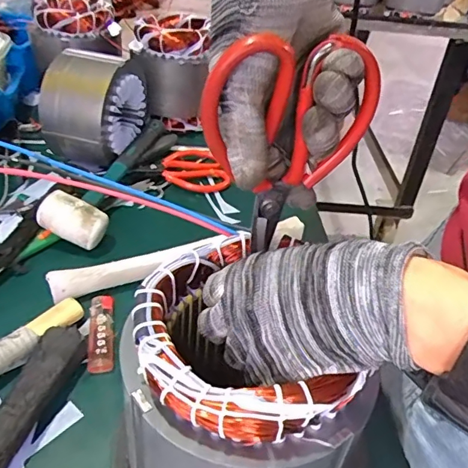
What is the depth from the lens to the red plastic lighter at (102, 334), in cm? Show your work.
Opposite edges: (101, 295), (100, 373)
True size parallel to the image plane ≈ 7.7 cm
Size in the image = sqrt((101 - 100)^2 + (373 - 295)^2) = 78 px
Focal length ≈ 480 px
Depth = focal length * true size / size in the image = 480 * 7.7 / 78 = 47.4 cm
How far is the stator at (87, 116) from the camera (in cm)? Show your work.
Opposite edges: (95, 52), (95, 169)
True size parallel to the image plane ≈ 17.0 cm
Size in the image = 169 - 52 = 117 px
Depth = focal length * true size / size in the image = 480 * 17.0 / 117 = 69.7 cm
